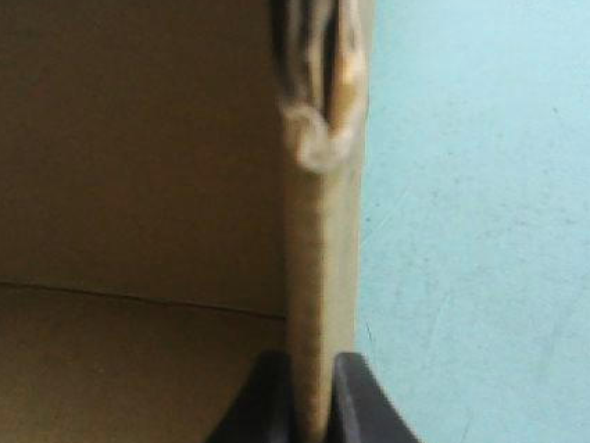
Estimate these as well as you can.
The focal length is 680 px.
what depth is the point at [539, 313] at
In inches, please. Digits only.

10.7

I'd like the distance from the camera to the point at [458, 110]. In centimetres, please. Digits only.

34.3

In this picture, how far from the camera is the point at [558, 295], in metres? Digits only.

0.276

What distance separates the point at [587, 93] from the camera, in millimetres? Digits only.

351

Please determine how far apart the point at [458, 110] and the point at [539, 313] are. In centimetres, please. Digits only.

11.7

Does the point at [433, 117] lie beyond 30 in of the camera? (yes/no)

no

